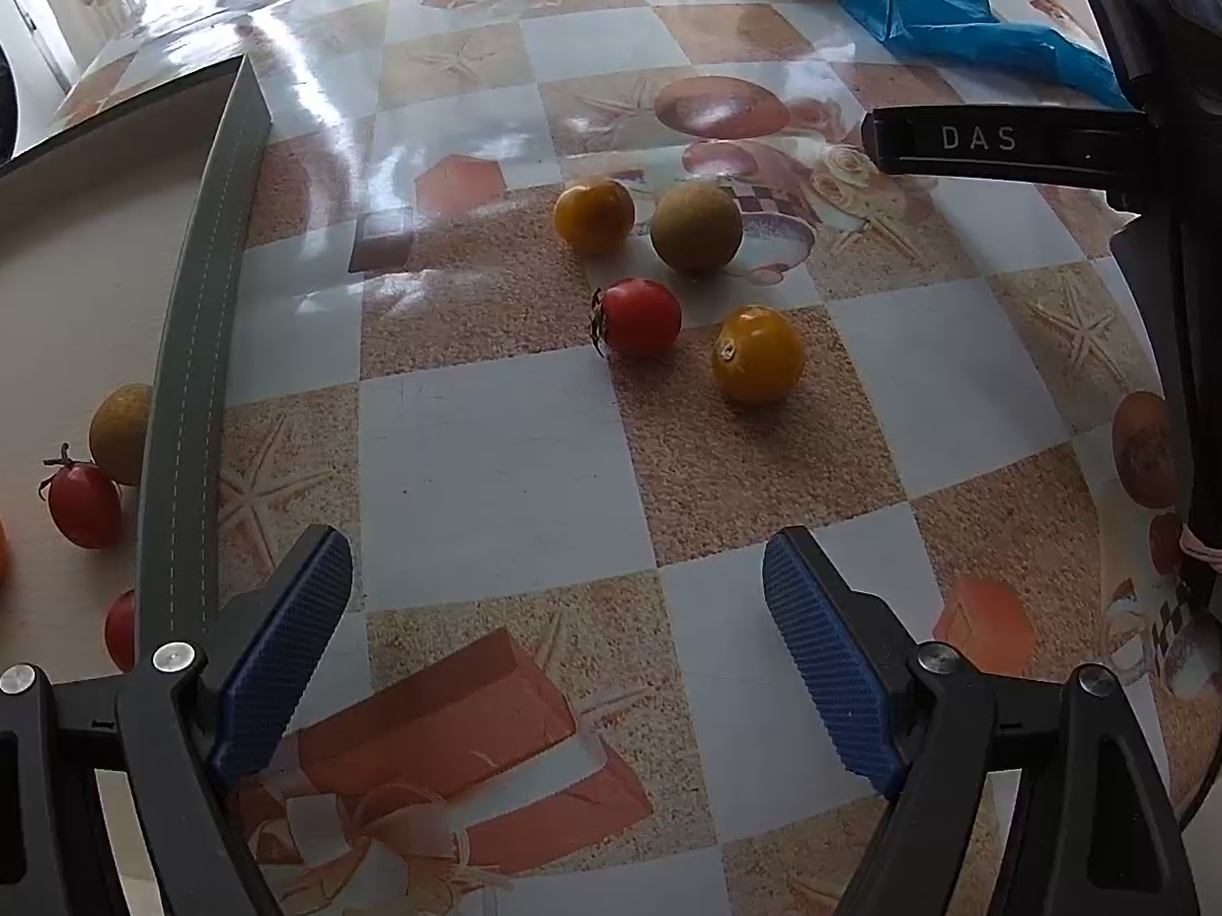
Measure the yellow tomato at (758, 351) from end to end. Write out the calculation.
Real size ≈ 2.4 cm
Endpoints: (758, 306), (758, 408)
Size in the image = 408 − 306 = 102 px
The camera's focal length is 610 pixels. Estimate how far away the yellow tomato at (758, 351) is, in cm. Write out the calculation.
Distance from the camera = focal length × real size ÷ size in the image = 610 × 2.4 ÷ 102 = 14.4 cm
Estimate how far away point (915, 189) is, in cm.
18.6
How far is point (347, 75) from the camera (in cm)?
24.4
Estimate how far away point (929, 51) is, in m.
0.236
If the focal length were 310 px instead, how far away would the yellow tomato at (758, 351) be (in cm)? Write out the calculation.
Distance from the camera = focal length × real size ÷ size in the image = 310 × 2.4 ÷ 102 = 7.3 cm
